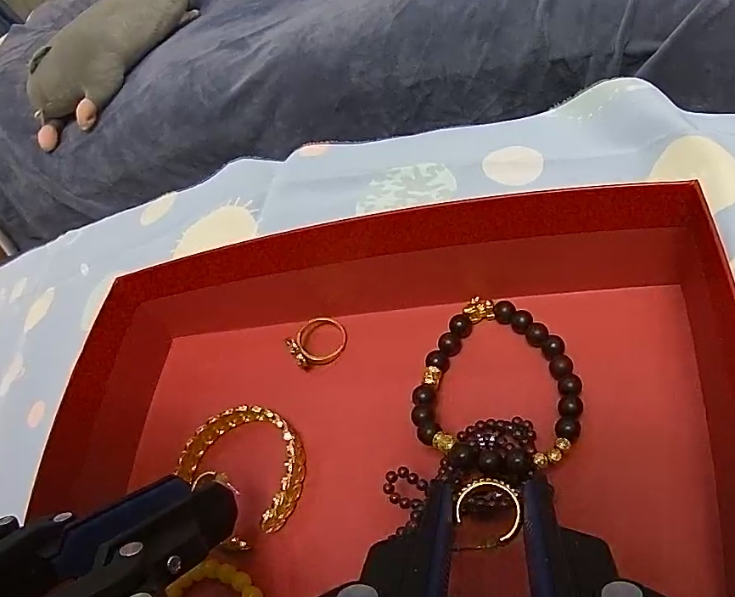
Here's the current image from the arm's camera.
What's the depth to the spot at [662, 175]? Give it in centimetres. About 20.1 centimetres
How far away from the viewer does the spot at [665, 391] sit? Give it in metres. About 0.146 metres
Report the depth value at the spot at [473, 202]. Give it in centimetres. About 16.4 centimetres
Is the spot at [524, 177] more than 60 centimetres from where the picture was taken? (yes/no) No
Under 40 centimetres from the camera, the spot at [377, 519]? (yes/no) Yes
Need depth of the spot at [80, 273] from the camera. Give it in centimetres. About 36.9 centimetres
